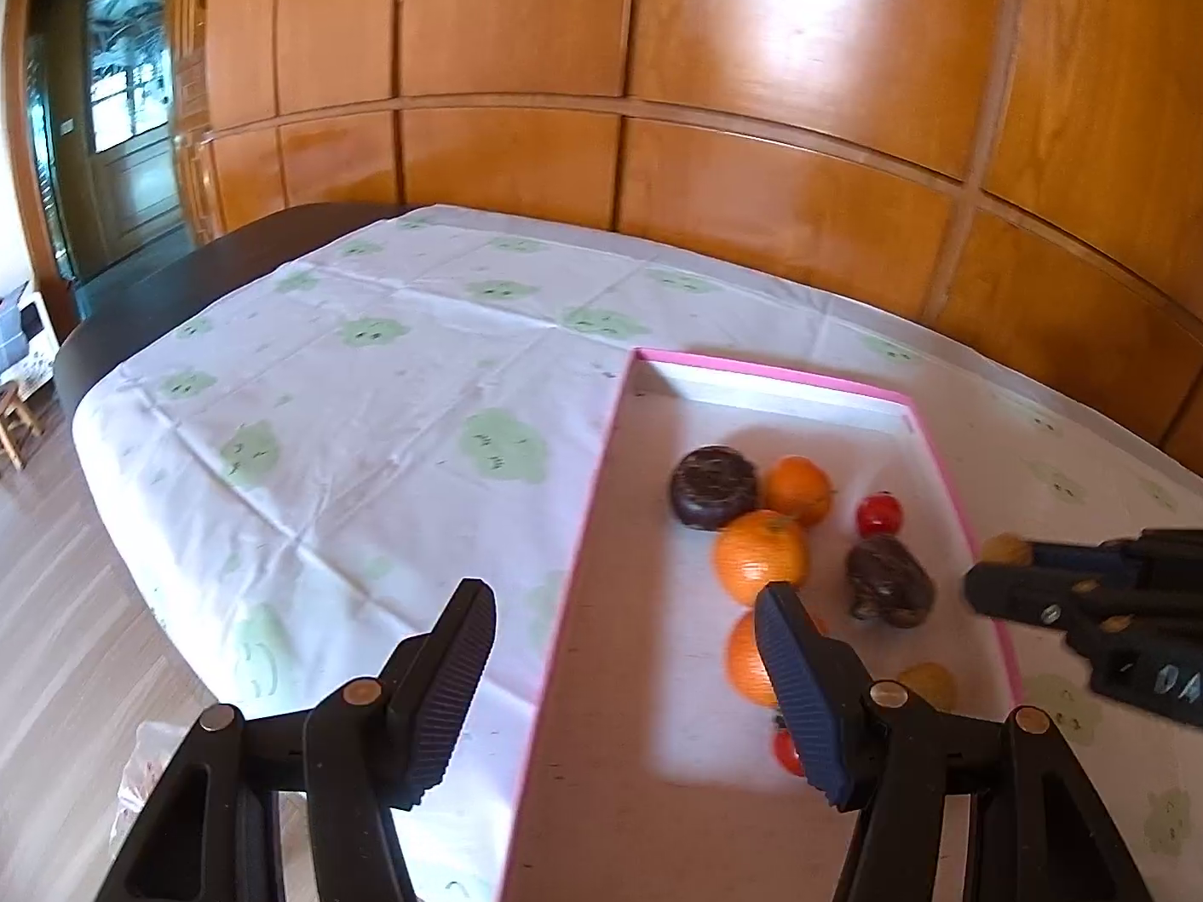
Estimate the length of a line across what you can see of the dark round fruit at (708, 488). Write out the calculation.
Physical span ≈ 4.3 cm
Edge pixels: (672, 509), (750, 465)
Apparent span = √((750 − 672)² + (509 − 465)²) = 90 px
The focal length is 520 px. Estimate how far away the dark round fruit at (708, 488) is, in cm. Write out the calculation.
Distance = focal length × physical span / apparent span = 520 × 4.3 / 90 = 24.8 cm
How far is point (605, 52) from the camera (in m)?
0.462
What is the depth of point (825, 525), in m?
0.252
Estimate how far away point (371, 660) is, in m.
0.180
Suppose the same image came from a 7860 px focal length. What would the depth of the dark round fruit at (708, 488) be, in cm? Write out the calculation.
Distance = focal length × physical span / apparent span = 7860 × 4.3 / 90 = 375.5 cm
